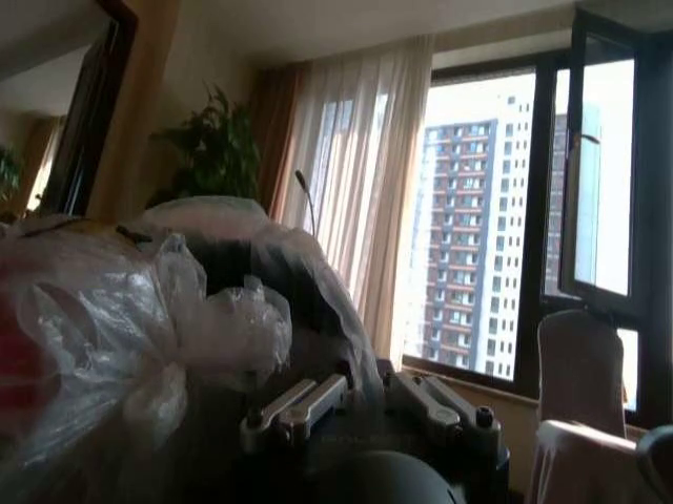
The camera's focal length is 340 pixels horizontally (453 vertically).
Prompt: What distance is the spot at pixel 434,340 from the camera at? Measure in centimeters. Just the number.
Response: 234.5

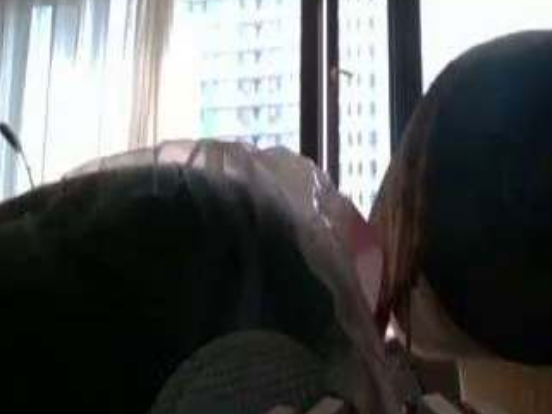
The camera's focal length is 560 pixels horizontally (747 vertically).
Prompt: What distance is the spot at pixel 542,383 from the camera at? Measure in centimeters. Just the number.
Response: 46.2

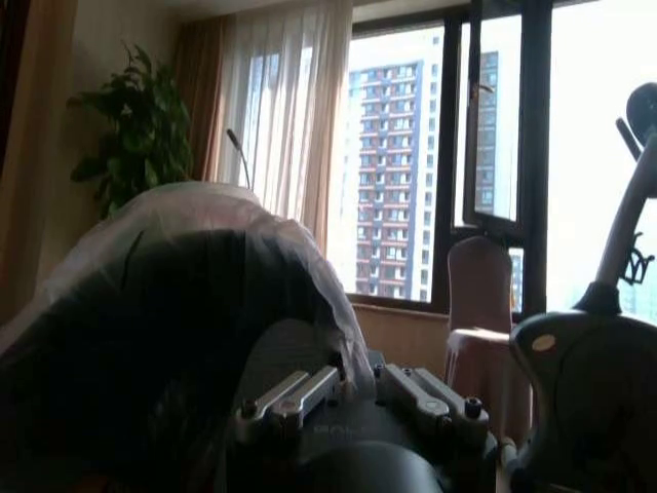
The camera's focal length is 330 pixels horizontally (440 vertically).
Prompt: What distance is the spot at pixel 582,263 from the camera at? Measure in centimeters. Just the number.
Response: 213.0

